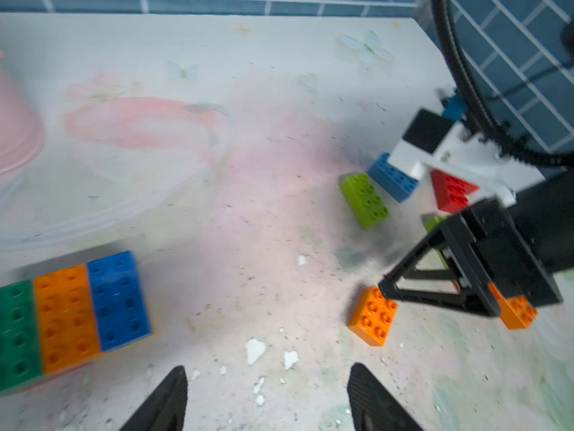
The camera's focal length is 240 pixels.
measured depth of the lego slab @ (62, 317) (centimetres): 15
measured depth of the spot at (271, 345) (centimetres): 22
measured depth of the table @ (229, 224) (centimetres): 26
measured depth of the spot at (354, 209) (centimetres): 31
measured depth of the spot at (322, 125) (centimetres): 37
